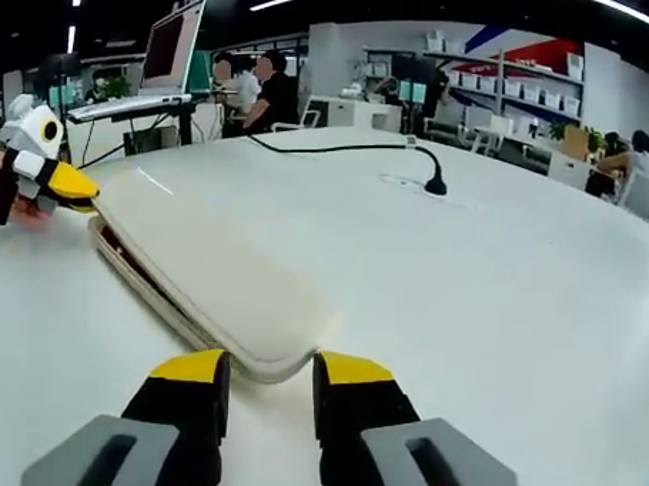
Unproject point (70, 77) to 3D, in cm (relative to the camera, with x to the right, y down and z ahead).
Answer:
(-327.3, -216.8, 244.2)

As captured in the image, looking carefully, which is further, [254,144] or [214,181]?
[254,144]

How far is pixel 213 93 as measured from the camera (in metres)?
1.574

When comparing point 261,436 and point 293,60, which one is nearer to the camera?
point 261,436

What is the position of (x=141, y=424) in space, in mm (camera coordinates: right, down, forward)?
(-42, 47, 55)

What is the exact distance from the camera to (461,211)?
0.391 meters

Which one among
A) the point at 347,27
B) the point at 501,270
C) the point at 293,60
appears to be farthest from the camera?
the point at 293,60

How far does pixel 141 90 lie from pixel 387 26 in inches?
208.12

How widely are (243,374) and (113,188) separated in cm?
20.0

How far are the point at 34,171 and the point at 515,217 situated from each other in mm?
600

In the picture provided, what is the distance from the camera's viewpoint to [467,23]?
355.4 cm

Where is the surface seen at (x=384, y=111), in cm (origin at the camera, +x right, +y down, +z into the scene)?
(82.4, -166.1, 358.4)

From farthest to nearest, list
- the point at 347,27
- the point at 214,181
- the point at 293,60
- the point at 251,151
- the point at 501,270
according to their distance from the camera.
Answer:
1. the point at 293,60
2. the point at 347,27
3. the point at 251,151
4. the point at 214,181
5. the point at 501,270

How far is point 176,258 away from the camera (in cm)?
15.7

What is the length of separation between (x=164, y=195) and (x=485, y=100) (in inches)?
195.60

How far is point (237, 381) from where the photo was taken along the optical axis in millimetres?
140

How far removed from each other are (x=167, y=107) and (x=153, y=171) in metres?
0.196

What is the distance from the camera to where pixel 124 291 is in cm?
18.3

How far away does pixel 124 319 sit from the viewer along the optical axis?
0.160 m

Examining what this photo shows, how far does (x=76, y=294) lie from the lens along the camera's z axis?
0.166 metres

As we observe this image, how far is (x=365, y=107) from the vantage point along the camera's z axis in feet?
10.847

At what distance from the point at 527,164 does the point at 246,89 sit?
3.751 m

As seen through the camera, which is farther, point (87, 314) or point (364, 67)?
point (364, 67)
